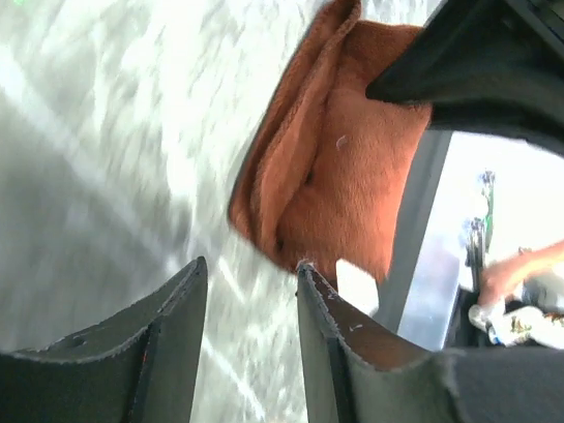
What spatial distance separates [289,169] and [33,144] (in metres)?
0.119

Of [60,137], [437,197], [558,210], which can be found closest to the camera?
[60,137]

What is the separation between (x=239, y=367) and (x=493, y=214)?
0.982 m

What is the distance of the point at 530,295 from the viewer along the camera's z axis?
110.3 centimetres

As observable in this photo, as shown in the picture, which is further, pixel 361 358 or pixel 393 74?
pixel 393 74

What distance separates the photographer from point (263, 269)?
219mm

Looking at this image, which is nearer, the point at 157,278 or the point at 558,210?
the point at 157,278

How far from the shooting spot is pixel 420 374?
38mm

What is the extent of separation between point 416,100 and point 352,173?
0.051 m

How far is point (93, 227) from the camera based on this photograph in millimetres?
130

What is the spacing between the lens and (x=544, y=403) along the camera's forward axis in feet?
0.103

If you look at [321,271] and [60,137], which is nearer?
[60,137]

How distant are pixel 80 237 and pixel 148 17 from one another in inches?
3.04

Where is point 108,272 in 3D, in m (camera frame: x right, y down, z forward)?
(-0.060, 0.021, 0.137)

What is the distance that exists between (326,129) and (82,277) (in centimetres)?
14.3

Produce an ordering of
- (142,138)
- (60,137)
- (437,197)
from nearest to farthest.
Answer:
1. (60,137)
2. (142,138)
3. (437,197)

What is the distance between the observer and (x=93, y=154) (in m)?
0.127

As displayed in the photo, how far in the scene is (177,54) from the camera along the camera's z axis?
0.489 ft

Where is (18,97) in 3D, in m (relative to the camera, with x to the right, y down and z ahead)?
(-0.071, -0.031, 0.106)

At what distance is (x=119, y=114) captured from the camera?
0.133m

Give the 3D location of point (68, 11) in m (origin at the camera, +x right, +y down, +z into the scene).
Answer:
(-0.061, -0.057, 0.114)

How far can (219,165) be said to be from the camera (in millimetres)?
178
